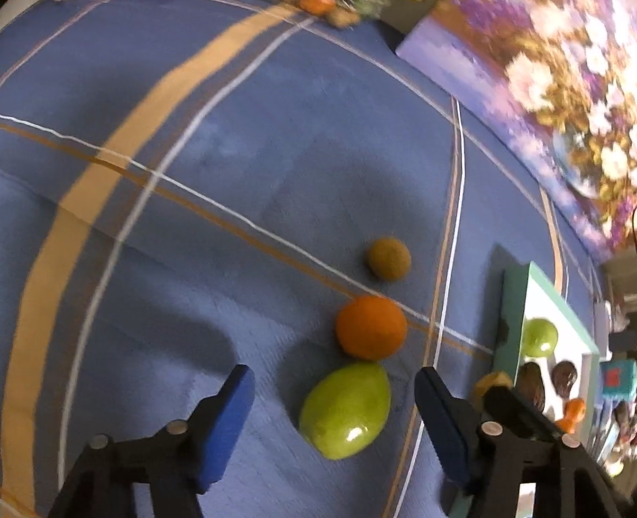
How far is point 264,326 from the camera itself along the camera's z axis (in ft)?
0.450

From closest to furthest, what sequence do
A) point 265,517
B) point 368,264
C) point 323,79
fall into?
point 265,517
point 368,264
point 323,79

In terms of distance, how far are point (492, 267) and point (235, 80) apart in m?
0.255

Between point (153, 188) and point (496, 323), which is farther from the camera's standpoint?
point (496, 323)

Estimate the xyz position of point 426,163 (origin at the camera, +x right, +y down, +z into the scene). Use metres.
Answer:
(0.089, -0.082, 0.223)

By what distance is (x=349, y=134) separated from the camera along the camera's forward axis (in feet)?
0.645

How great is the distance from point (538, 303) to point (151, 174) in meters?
0.355

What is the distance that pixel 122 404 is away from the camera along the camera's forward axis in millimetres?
99

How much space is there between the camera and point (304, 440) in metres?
0.127

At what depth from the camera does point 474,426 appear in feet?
0.213

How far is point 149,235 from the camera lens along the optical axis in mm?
127

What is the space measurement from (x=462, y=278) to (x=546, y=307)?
0.152 metres

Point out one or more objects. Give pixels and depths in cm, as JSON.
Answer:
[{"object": "green fruit", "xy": [345, 410], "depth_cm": 11.3}, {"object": "small brown round fruit", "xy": [388, 259], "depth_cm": 15.8}]

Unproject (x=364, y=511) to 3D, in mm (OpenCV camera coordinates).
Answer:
(26, 149, 123)

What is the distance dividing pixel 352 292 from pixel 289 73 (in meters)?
0.174

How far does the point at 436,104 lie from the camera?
268mm

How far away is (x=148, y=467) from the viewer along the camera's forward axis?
1.97 inches

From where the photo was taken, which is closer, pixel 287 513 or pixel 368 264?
pixel 287 513
